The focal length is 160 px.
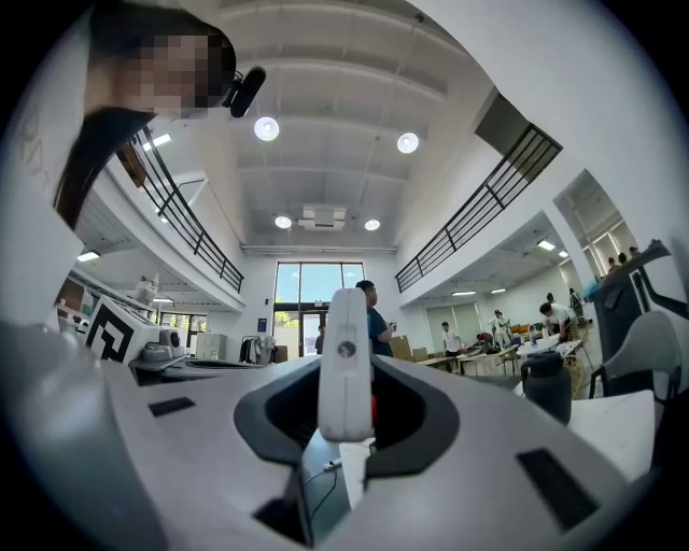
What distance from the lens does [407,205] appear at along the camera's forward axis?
5074mm

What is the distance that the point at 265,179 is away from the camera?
3.963m

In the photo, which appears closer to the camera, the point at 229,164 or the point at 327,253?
the point at 229,164

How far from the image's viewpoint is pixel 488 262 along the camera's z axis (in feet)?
9.702

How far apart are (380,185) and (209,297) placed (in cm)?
586.2

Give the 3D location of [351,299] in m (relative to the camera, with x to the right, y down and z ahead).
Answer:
(0.002, 0.014, 0.095)

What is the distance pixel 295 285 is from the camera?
18.006 ft

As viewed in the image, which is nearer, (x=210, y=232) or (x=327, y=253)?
(x=210, y=232)

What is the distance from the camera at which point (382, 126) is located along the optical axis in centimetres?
306.7

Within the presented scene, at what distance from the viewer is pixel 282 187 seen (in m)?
4.301

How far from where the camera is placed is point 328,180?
4315 millimetres

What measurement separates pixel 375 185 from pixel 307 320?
15.706 feet

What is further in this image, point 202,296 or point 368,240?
point 368,240

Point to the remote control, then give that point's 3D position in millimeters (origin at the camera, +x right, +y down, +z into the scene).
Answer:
(346, 366), at (-1, 45, 75)

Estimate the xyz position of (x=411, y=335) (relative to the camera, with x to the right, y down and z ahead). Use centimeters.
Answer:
(220.8, 205.7, 532.3)

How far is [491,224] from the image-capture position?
2.390 meters

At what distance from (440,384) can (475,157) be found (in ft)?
14.698

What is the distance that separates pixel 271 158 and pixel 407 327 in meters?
6.664
